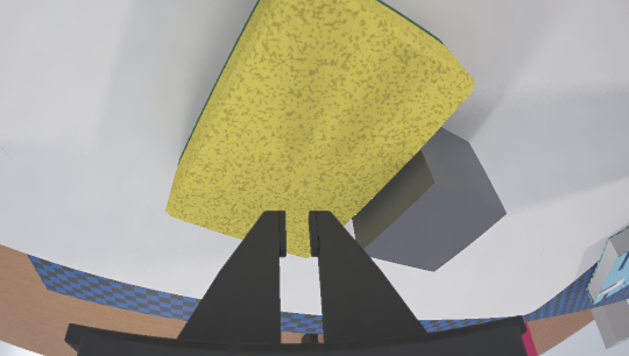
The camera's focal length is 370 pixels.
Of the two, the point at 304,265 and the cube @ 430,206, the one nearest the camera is the cube @ 430,206.
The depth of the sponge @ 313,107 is 11 centimetres.
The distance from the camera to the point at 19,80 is 12 centimetres.
